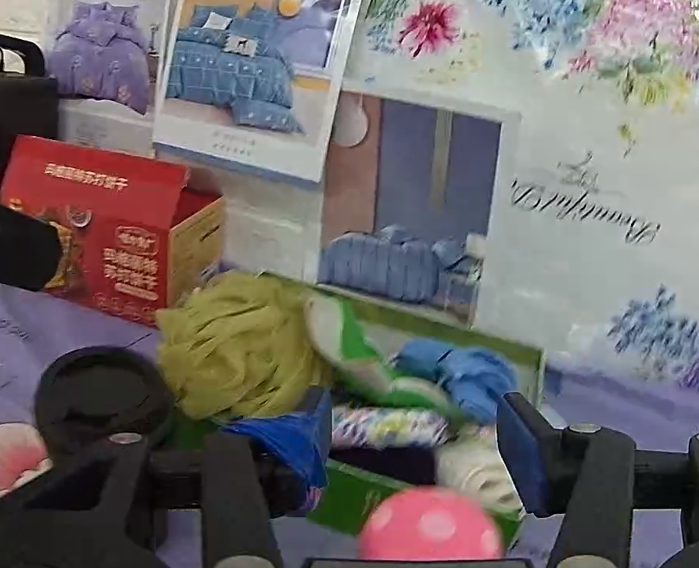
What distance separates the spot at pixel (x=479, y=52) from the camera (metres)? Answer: 0.495
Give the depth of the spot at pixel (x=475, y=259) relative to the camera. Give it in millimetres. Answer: 553
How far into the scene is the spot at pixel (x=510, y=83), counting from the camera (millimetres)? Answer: 493
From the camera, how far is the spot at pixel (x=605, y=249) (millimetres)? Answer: 518
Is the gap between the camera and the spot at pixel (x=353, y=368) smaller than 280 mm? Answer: No.
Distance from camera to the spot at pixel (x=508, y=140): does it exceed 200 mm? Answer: Yes.
